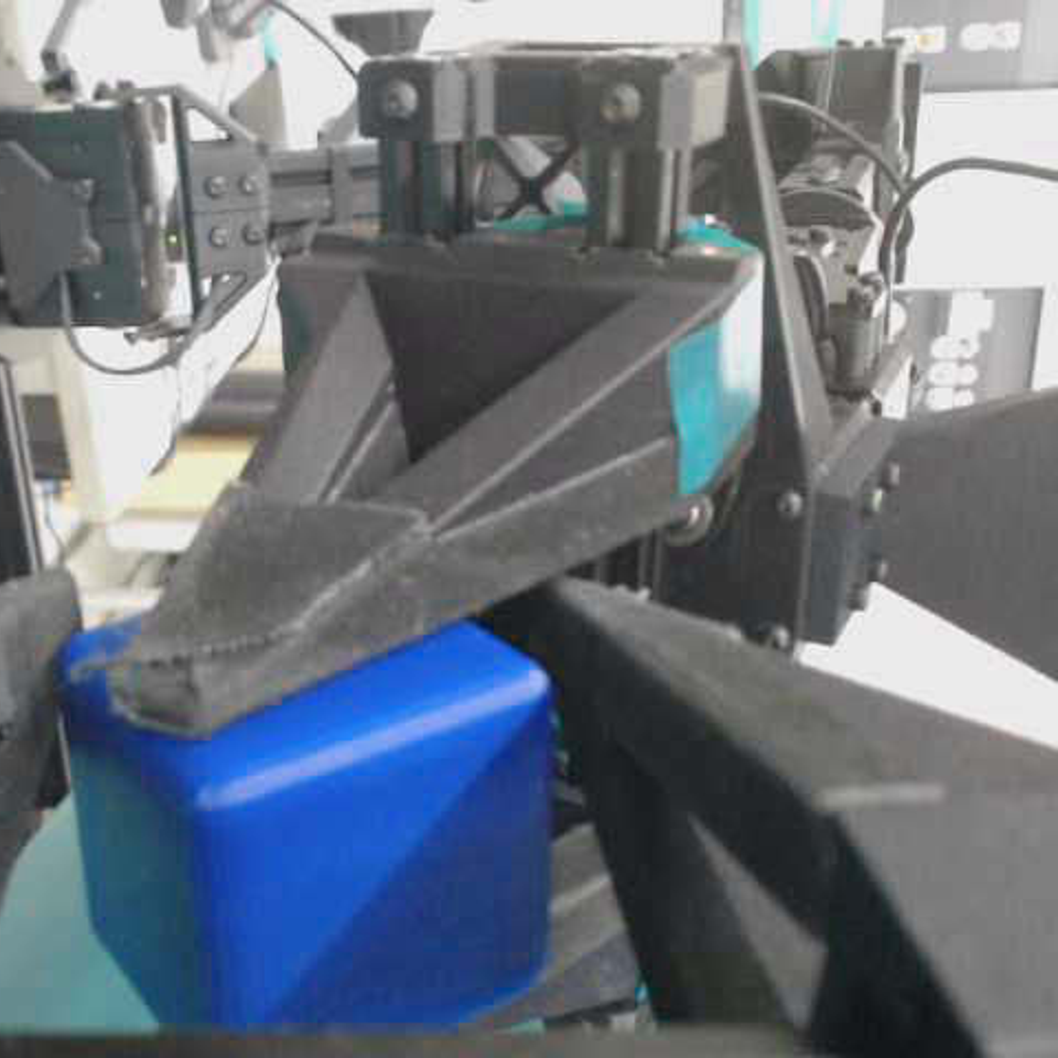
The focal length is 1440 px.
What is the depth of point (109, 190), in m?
0.53
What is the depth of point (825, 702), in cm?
10.6
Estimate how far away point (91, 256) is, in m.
0.54
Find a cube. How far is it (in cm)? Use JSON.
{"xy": [333, 862], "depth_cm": 13.4}
